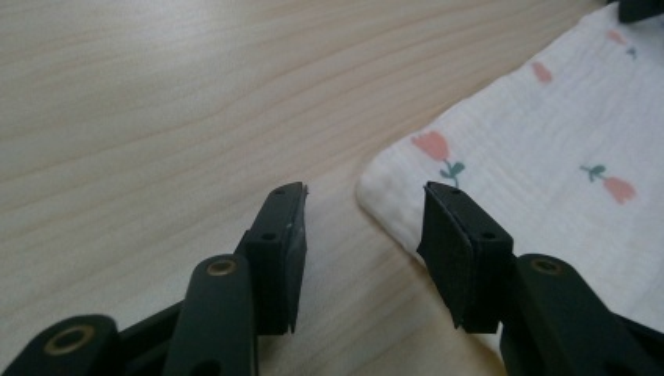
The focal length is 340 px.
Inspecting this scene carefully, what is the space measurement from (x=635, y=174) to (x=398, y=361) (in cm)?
16.1

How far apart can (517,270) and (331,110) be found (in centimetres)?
9.5

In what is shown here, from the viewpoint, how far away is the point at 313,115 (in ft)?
0.448

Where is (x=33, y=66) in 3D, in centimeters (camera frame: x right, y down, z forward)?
(-10.2, -4.2, 11.6)

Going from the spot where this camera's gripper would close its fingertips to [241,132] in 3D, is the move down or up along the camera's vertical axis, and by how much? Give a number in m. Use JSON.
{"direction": "up", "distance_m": 0.027}

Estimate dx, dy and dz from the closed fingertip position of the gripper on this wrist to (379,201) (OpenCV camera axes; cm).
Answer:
(0.7, -0.2, 1.1)

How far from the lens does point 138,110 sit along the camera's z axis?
0.118m

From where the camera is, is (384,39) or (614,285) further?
(384,39)

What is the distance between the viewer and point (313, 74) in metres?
0.147

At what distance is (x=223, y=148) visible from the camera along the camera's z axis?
12.0 cm

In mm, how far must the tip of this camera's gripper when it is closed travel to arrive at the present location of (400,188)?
20

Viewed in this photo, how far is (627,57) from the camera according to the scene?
0.224 meters

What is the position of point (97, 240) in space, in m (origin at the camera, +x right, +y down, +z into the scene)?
(-0.067, 0.015, 0.096)

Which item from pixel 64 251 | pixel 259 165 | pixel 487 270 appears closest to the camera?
pixel 487 270

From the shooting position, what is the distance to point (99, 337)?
0.172ft

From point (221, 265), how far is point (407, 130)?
0.336ft

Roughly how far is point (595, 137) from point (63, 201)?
233mm

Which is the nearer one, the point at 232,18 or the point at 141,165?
the point at 141,165

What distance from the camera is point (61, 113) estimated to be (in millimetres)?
111

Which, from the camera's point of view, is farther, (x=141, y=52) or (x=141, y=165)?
(x=141, y=52)

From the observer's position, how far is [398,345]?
4.07 inches

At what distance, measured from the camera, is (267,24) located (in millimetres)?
154

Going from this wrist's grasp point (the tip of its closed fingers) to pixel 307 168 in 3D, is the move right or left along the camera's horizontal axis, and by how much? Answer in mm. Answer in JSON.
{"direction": "left", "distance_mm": 19}

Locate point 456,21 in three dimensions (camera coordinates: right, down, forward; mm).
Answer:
(73, -96, 194)

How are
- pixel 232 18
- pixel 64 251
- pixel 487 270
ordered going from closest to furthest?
1. pixel 487 270
2. pixel 64 251
3. pixel 232 18

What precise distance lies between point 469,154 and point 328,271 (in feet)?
0.274
